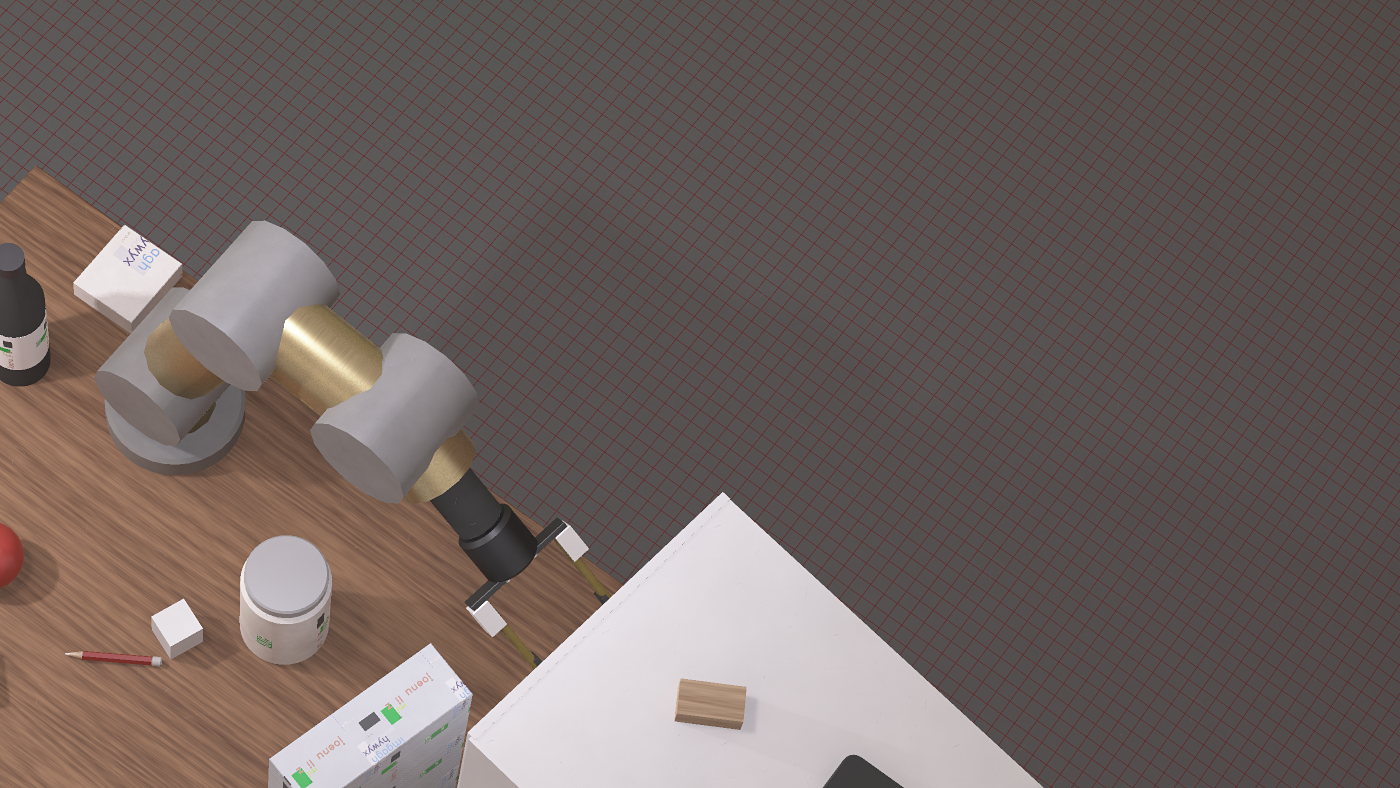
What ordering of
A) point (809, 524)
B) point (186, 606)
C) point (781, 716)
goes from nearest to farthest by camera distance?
point (781, 716), point (186, 606), point (809, 524)

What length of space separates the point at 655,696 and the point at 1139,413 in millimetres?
1871

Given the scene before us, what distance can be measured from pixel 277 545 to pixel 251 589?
0.05 metres

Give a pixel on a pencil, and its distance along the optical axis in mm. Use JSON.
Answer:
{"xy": [117, 658], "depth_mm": 3541}

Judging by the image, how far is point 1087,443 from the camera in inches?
188.46

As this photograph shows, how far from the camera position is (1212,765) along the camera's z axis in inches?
181.95

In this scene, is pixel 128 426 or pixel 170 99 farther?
pixel 170 99

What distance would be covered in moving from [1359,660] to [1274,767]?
19.3cm

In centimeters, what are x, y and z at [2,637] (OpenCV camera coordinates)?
(-67.6, 23.6, 354.5)

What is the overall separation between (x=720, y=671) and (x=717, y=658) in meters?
0.01

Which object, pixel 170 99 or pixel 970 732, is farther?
pixel 170 99

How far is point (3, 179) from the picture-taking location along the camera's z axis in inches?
187.29

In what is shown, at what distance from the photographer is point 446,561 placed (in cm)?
363.3

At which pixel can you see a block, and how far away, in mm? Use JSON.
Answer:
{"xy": [710, 704], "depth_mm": 3042}

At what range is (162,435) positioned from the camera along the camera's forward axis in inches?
139.93

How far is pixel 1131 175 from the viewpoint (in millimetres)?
4961

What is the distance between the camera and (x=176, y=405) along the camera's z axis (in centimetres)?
350.8

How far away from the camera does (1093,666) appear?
4.66 m

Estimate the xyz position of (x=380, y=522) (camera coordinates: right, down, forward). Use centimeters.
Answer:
(-31.8, 12.8, 364.1)
